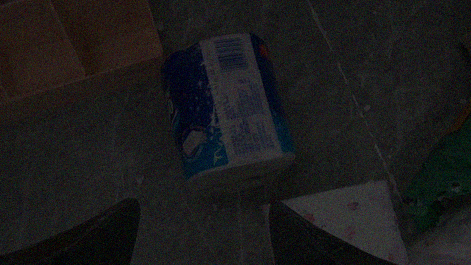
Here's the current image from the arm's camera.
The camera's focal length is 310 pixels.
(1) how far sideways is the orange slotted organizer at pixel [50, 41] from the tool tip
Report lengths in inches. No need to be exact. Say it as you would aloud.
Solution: Seven inches left
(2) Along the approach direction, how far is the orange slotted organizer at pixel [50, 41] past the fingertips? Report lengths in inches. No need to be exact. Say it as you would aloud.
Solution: Nine inches
